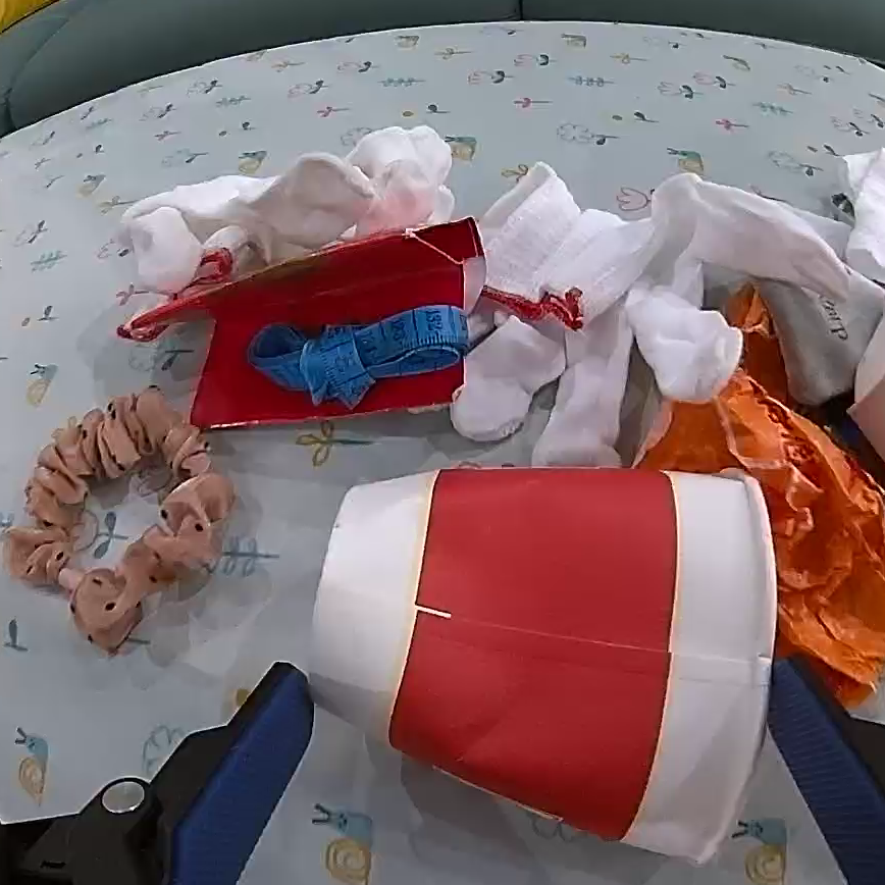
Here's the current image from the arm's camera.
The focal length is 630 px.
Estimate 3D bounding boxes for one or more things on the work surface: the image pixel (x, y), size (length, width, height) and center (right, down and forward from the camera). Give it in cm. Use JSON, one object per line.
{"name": "brown scrunchie", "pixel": [112, 441], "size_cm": [7.4, 6.7, 1.7], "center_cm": [-9.3, 1.9, 16.2]}

